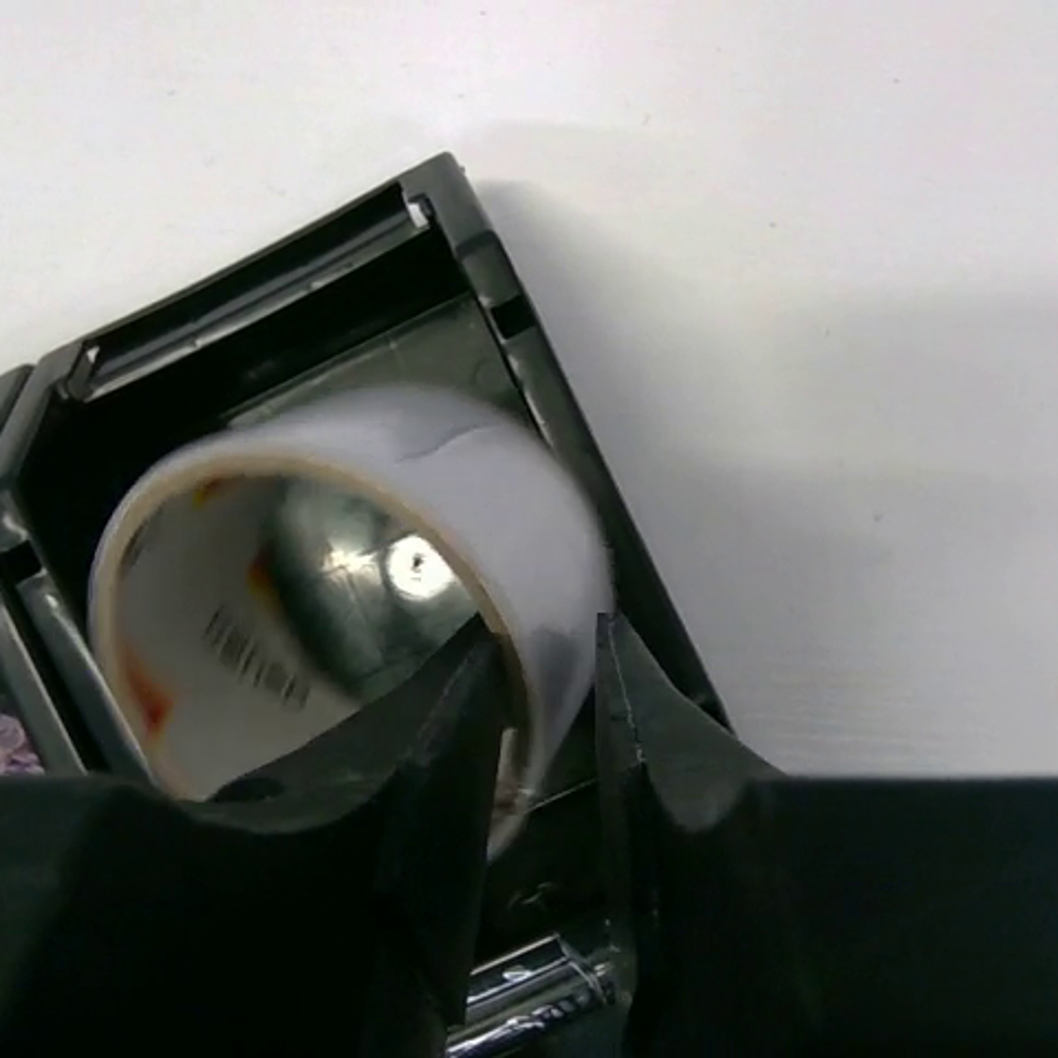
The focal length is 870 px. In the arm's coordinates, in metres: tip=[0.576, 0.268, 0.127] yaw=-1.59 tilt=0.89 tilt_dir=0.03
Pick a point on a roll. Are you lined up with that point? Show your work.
Roll: at (353, 563)
Spot straight below the gripper: (547, 633)
Gap right in the image ≈ -0.056 m
Gap up in the image ≈ 0.010 m
Image right, in the arm's axes = (cos(yaw), sin(yaw)) = (cos(-1.59), sin(-1.59)) = (-0.019, -1.000)
Image up, in the arm's axes = (-sin(yaw), cos(yaw)) = (1.000, -0.019)
Move = gap right · image right + gap up · image up = -0.056 · (-0.019, -1.000) + 0.010 · (1.000, -0.019) = (0.011, 0.056) m
Target = tip + move = (0.576, 0.268) + (0.011, 0.056) = (0.587, 0.324) m
Length of the move = √(0.011² + 0.056²) = 0.057 m
Lined up (within 0.02 m)? 0.057 ≥ 0.02, so no
